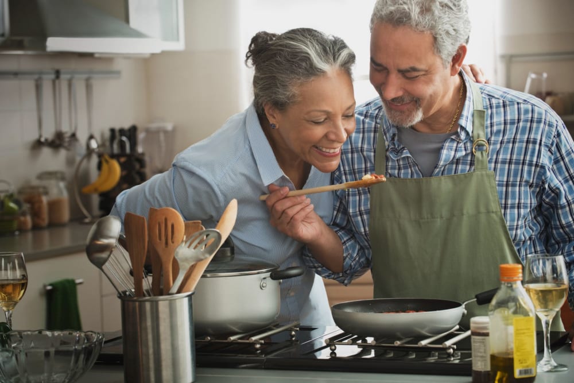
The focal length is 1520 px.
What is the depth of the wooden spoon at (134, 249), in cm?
285.8
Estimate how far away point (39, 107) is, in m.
6.031
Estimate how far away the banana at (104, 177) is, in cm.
630.4
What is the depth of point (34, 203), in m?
5.842
